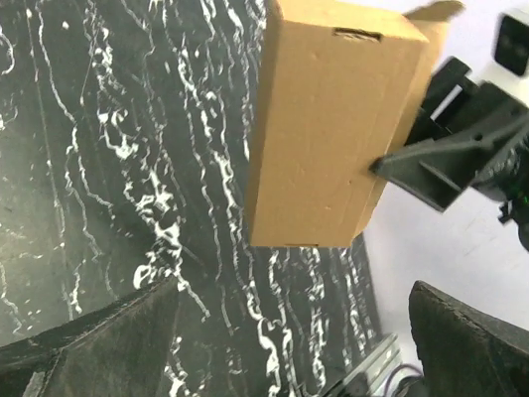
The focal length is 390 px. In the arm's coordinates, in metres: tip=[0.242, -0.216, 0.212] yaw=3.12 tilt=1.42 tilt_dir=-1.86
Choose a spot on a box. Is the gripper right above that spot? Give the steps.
Box: pixel (346, 68)
Going straight down, the gripper lands at: (25, 331)
Offset right in the picture ≈ 0.043 m
Offset up in the picture ≈ 0.146 m
Picture right, in the arm's axes = (cos(yaw), sin(yaw)) = (cos(3.12), sin(3.12)) = (-1.000, 0.022)
Picture up, in the arm's axes = (-sin(yaw), cos(yaw)) = (-0.022, -1.000)
Move = offset right * picture right + offset up * picture up = 0.043 * (-1.000, 0.022) + 0.146 * (-0.022, -1.000) = (-0.046, -0.145) m
Target = tip + move = (0.242, -0.216) + (-0.046, -0.145) = (0.196, -0.361) m
Length of the move = sqrt((-0.046)^2 + (-0.145)^2) = 0.152 m
Lined up (within 0.02 m)? 0.152 >= 0.02, so no
